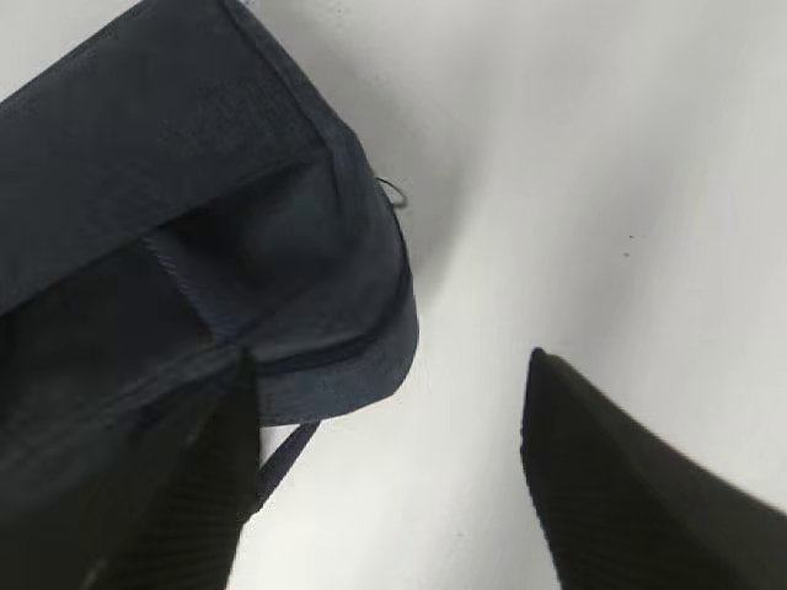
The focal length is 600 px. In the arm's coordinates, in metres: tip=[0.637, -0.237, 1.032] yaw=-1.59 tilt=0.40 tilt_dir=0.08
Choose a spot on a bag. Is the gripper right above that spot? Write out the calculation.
Bag: at (205, 271)
Where the gripper would land: (397, 329)
Offset right in the image: about -0.065 m
Offset up in the image: about 0.024 m
Image right, in the arm's axes = (cos(yaw), sin(yaw)) = (cos(-1.59), sin(-1.59)) = (-0.019, -1.000)
Image up, in the arm's axes = (-sin(yaw), cos(yaw)) = (1.000, -0.019)
Move = offset right * image right + offset up * image up = -0.065 * (-0.019, -1.000) + 0.024 * (1.000, -0.019) = (0.025, 0.065) m
New position = tip + move = (0.637, -0.237) + (0.025, 0.065) = (0.662, -0.172) m
Length of the move = sqrt(0.025^2 + 0.065^2) = 0.070 m
Lined up (within 0.02 m)? 0.070 >= 0.02, so no
